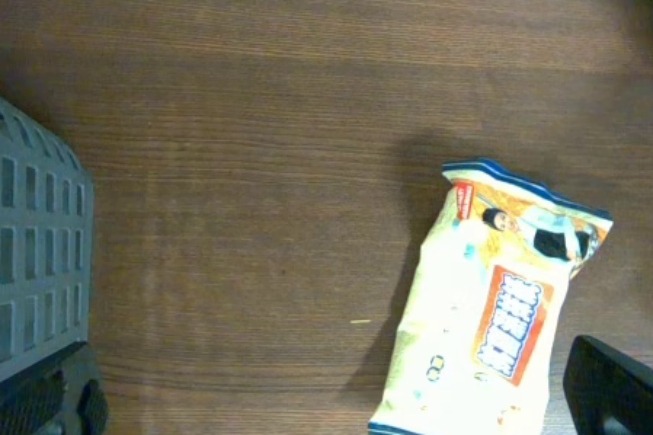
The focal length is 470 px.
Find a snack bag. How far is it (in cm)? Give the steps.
Position in the image: (514, 239)
Edges: (410, 292), (554, 334)
Span in the image = √((554 − 410)² + (334 − 292)²) = 150 px
Physical span ≈ 10.9 cm
Distance from the camera = focal length × physical span ÷ span in the image = 470 × 10.9 ÷ 150 = 34.2 cm
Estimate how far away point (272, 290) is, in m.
0.372
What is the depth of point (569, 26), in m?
0.408
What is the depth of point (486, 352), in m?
0.344
